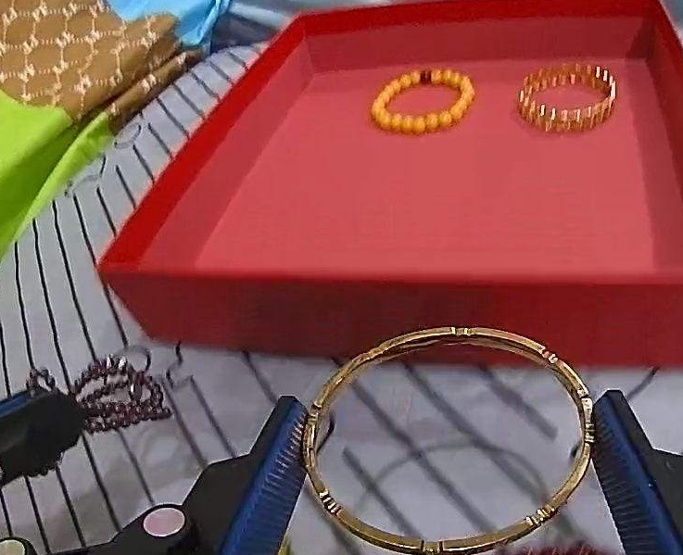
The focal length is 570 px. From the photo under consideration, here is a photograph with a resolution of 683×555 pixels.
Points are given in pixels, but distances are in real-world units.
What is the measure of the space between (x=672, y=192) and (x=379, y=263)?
13.7cm

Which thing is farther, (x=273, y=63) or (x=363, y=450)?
(x=273, y=63)

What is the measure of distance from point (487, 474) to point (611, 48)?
0.277 meters

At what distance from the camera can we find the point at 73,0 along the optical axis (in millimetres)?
462

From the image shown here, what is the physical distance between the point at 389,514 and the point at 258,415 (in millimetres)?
66

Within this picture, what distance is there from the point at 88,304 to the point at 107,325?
0.084 ft

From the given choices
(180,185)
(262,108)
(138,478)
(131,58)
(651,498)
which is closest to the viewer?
(651,498)

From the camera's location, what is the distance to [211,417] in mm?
219

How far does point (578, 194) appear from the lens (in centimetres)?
24.3

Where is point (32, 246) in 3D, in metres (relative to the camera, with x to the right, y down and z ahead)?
(-0.211, -0.019, 0.349)

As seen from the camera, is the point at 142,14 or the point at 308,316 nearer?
the point at 308,316

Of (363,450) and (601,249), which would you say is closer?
(363,450)

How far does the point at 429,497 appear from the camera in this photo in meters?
0.173

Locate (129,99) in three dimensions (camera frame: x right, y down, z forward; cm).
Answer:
(-19.2, -15.2, 46.6)

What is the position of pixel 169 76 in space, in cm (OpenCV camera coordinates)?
(-16.8, -18.4, 50.2)

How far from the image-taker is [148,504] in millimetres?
200

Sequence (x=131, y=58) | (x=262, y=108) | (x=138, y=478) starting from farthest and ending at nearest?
(x=131, y=58) → (x=262, y=108) → (x=138, y=478)

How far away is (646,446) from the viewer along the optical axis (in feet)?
0.284

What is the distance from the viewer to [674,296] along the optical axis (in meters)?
0.143

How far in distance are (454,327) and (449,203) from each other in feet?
0.316

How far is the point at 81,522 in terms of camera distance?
20.2 centimetres

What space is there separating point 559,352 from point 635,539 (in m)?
0.105

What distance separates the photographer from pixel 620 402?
0.102 m
